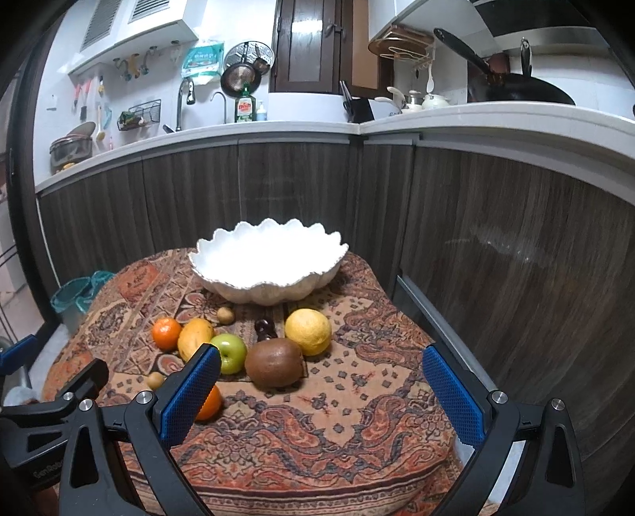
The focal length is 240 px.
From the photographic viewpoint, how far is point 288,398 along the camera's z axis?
0.769 feet

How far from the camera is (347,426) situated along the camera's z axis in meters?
0.205

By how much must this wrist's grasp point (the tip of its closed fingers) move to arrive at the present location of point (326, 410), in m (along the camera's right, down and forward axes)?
(0.005, 0.102, 0.092)

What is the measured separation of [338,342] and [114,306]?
40.7cm

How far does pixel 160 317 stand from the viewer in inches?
13.03

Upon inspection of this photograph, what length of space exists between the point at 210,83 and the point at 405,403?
62.05 inches

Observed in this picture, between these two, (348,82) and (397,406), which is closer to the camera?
(397,406)

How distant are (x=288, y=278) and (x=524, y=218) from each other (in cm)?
40.0

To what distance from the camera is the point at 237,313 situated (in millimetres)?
362

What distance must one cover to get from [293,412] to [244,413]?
51 mm

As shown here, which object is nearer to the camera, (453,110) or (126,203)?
(453,110)

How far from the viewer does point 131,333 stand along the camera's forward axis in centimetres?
28.1

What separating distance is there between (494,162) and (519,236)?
11.3 centimetres

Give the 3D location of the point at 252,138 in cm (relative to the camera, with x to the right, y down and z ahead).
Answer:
(-23.7, -46.6, 73.3)

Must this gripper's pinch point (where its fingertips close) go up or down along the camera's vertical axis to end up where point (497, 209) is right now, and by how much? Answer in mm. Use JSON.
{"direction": "up", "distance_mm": 128}

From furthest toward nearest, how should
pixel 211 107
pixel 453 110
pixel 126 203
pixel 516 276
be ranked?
pixel 211 107, pixel 126 203, pixel 453 110, pixel 516 276

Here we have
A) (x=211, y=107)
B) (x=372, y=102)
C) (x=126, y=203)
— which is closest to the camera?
(x=126, y=203)

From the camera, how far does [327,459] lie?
0.567 feet

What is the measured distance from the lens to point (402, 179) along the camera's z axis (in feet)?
1.774

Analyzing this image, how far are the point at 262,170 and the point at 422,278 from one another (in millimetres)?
636

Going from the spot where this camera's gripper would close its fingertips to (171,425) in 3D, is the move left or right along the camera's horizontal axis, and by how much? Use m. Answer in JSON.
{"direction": "left", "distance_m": 0.049}

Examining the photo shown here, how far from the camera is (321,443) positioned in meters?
0.188

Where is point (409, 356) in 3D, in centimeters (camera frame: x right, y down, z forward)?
(11.2, 10.6, 28.5)

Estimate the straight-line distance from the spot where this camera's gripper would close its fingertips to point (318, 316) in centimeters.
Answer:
15.5

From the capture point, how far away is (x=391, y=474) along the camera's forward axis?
155 mm

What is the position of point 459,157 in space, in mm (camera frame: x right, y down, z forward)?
(236, -197, 336)

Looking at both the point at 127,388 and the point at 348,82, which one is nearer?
the point at 127,388
